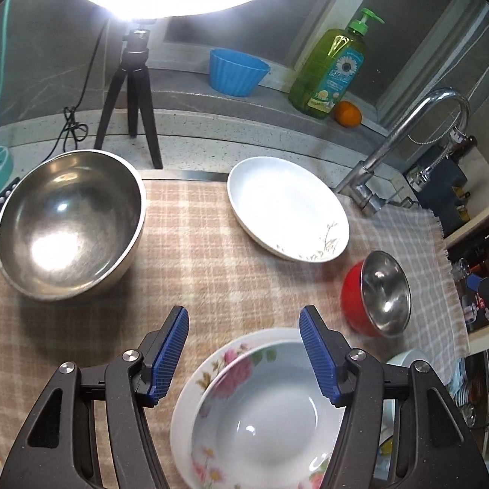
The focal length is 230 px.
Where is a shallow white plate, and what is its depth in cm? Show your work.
Location: (286, 207)
Opposite edges: (233, 167), (341, 253)
Apparent size = sqrt((341 - 233)^2 + (253 - 167)^2) = 138 px
Real size: about 18.0 cm
Distance = focal length * real size / apparent size = 230 * 18.0 / 138 = 30.0 cm
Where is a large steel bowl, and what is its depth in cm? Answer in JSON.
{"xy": [68, 222], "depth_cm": 17.4}
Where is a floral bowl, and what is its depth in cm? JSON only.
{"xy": [260, 418], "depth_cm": 17.4}
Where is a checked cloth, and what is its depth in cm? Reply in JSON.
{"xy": [204, 263], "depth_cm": 24.0}
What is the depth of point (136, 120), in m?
0.298
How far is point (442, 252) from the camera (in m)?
0.454
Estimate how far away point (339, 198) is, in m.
0.387
